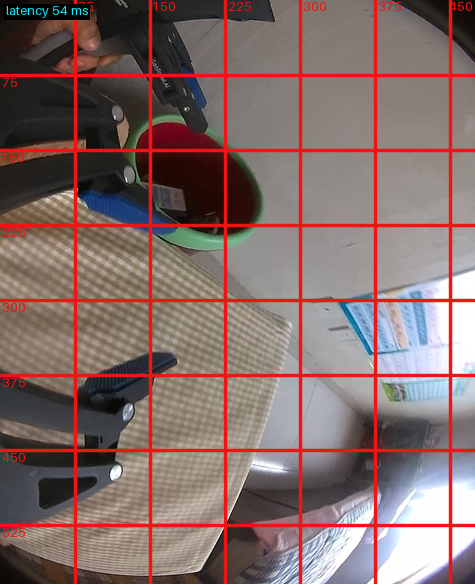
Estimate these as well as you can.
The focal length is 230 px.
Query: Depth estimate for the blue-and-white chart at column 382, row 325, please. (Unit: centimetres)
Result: 64.1 cm
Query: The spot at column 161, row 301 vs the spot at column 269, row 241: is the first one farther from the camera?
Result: nope
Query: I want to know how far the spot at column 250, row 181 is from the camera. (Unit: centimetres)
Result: 37.3 cm
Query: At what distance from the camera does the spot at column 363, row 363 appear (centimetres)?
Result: 88.5 cm
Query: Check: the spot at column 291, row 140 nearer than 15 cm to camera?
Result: nope
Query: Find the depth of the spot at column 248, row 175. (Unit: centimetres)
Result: 37.2 cm
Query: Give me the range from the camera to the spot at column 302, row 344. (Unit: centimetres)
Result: 97.4 cm
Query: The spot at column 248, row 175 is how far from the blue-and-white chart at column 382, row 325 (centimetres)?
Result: 65.7 cm
